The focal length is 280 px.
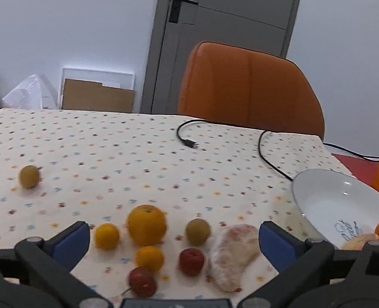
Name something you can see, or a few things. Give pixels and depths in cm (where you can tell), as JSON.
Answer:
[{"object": "greenish-brown fruit", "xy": [197, 231], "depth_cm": 26.1}, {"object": "orange chair", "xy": [247, 88], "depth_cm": 72.3}, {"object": "black cable", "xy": [259, 150]}, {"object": "peeled pomelo segment", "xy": [231, 257], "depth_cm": 24.2}]

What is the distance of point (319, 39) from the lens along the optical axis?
4.479 feet

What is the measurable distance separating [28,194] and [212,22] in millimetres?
1577

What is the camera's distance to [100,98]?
1.599 meters

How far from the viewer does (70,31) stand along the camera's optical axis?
56.81 inches

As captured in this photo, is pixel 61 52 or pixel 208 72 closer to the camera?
pixel 208 72

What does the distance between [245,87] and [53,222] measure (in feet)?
1.960

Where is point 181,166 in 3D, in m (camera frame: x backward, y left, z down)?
(-0.391, 0.012, 0.017)

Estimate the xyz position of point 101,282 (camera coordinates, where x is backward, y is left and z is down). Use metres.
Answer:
(-0.204, 0.072, 0.107)

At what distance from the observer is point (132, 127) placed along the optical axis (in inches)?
18.76

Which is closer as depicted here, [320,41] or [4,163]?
[4,163]

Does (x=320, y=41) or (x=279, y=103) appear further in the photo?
(x=320, y=41)

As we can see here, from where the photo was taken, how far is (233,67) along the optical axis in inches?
26.65

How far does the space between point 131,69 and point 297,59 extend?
1.049 meters

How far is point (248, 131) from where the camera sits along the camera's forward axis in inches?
22.62

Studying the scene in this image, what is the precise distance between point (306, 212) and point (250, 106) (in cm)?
45.7

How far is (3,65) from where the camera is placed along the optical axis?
1.436m

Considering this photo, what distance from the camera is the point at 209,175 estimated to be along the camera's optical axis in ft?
1.266
